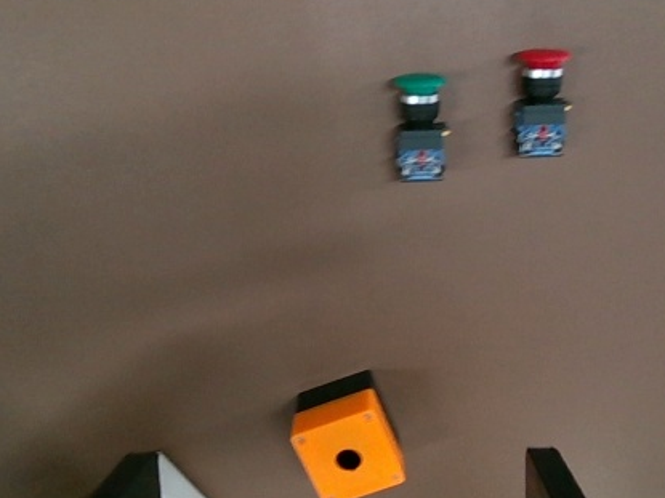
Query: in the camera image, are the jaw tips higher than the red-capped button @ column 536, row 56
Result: no
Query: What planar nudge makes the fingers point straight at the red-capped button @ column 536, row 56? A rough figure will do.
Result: right: 12 cm / up: 16 cm
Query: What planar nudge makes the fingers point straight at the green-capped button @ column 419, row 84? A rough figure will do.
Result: right: 4 cm / up: 13 cm
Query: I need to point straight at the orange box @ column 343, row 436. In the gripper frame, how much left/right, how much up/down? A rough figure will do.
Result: left: 2 cm / down: 14 cm
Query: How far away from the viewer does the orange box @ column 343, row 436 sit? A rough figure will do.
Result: 50 cm
